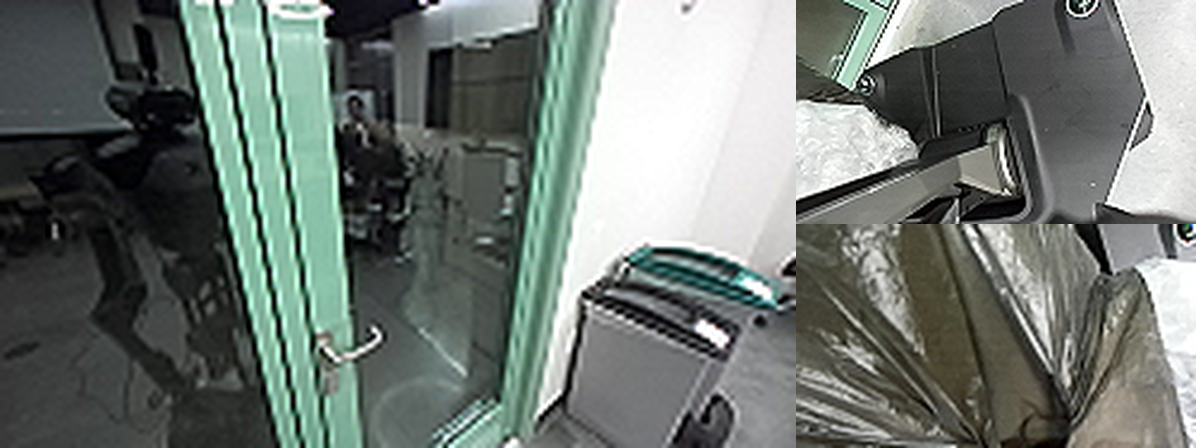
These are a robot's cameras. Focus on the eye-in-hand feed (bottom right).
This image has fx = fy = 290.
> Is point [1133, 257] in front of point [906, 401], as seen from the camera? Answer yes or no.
No.
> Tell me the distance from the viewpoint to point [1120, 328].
Approx. 5.4 in.
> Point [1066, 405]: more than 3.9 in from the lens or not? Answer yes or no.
Yes.
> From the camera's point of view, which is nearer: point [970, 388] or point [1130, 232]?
Point [970, 388].
